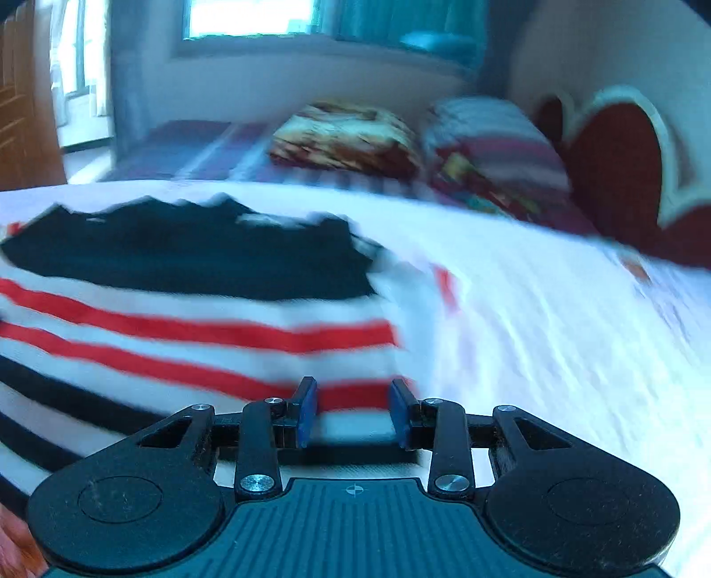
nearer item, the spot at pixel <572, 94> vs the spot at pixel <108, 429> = spot at pixel <108, 429>
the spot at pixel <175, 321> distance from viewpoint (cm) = 16.7
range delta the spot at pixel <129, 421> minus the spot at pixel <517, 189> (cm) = -86.6
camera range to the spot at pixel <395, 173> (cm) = 102.3
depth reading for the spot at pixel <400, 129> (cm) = 107.0
